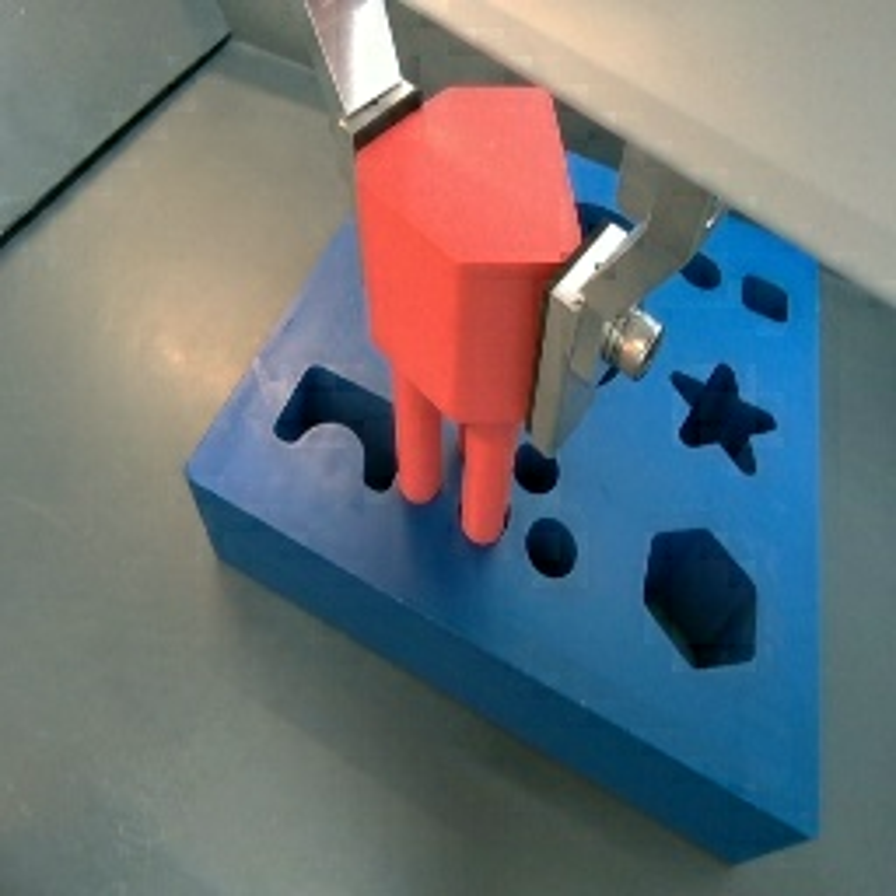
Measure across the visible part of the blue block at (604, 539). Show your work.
True size ≈ 24.2 cm
Edge pixels: (211, 539), (817, 539)
Size in pixels = 817 - 211 = 606 px
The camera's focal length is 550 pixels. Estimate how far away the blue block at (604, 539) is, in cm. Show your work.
Depth = focal length · true size / size in pixels = 550 · 24.2 / 606 = 22.0 cm
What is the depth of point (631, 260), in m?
0.10
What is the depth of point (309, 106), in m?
0.41
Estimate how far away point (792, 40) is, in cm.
6.1
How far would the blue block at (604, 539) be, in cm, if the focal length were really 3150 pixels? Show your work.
Depth = focal length · true size / size in pixels = 3150 · 24.2 / 606 = 125.8 cm
